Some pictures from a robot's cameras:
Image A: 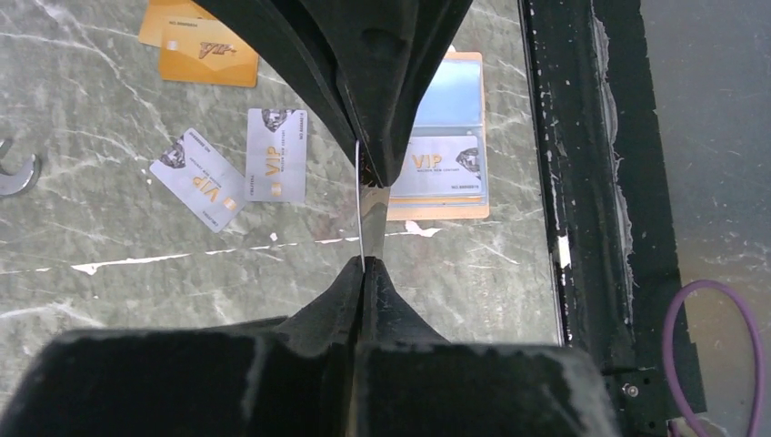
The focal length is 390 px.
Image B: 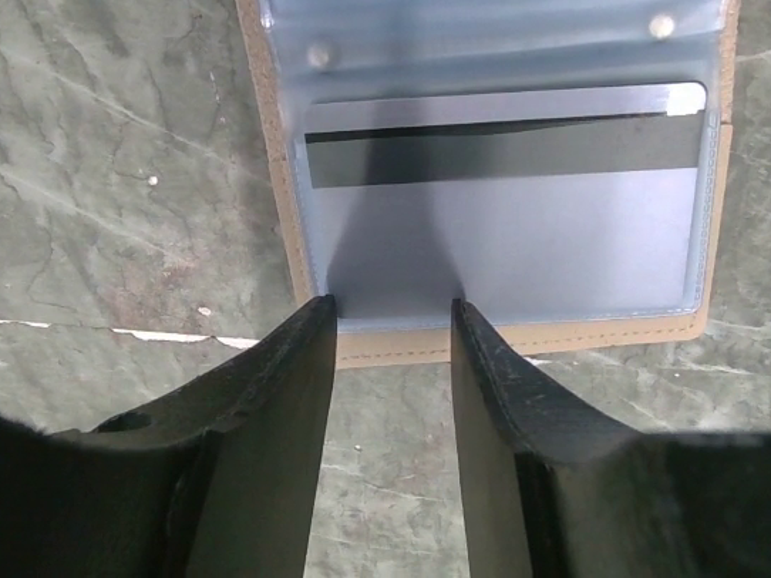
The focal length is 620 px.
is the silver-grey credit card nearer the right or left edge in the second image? right
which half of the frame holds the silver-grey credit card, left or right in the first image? left
